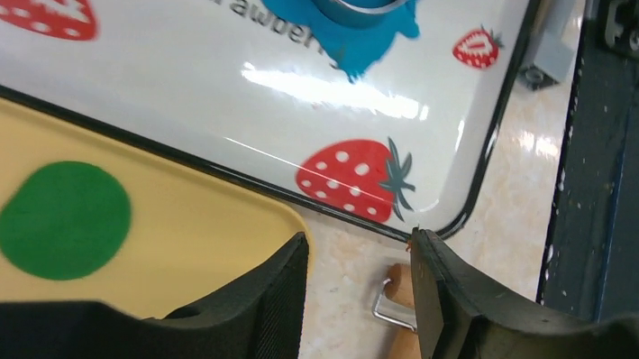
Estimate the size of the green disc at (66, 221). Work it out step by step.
Actual size ≈ 6.7 cm
Edges: (25, 272), (107, 172)
Size in pixels = √((107 − 25)² + (272 − 172)²) = 129 px
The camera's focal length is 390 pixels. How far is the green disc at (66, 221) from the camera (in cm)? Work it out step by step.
Depth = focal length × actual size / size in pixels = 390 × 6.7 / 129 = 20.3 cm
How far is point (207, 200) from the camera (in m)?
0.24
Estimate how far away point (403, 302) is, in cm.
26.3
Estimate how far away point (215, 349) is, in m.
0.05
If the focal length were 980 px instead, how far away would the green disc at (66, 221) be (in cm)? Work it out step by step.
Depth = focal length × actual size / size in pixels = 980 × 6.7 / 129 = 50.9 cm
